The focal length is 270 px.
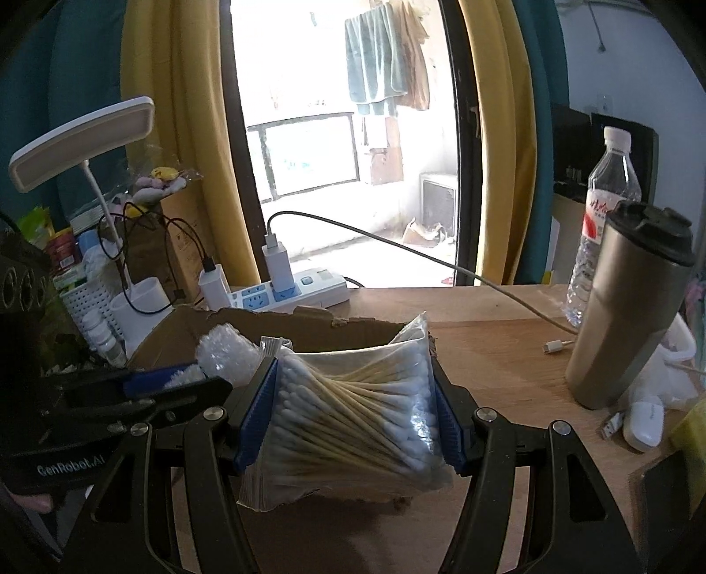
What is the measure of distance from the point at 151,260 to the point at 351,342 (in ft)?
1.18

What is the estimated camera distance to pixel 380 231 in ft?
7.01

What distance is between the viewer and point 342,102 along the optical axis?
1.43 meters

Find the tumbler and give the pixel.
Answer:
(631,309)

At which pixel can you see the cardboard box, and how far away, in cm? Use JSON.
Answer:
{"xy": [309, 331], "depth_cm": 21.9}

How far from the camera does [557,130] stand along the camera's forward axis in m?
0.82

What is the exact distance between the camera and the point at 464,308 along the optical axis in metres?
0.31

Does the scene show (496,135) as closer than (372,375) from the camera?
No

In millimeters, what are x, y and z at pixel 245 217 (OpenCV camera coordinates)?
(-257, -177, 626)

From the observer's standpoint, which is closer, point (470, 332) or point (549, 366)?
point (549, 366)

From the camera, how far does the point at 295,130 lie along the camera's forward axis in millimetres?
1672

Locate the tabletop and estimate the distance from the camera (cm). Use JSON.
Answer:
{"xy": [485, 317], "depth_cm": 28.6}

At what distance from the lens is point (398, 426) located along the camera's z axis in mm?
84

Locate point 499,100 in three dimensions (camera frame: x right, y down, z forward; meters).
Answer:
(0.417, -0.522, 0.532)

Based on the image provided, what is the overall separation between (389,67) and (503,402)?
154.0 cm

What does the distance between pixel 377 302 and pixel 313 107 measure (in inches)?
65.19

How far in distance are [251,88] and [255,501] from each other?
80.01 inches

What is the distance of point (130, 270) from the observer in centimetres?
35.2

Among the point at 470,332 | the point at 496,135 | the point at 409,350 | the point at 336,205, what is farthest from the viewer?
the point at 336,205

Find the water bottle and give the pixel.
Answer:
[594, 213]

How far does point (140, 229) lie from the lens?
31.9 cm

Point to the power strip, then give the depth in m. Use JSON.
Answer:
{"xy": [291, 293], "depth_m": 0.337}
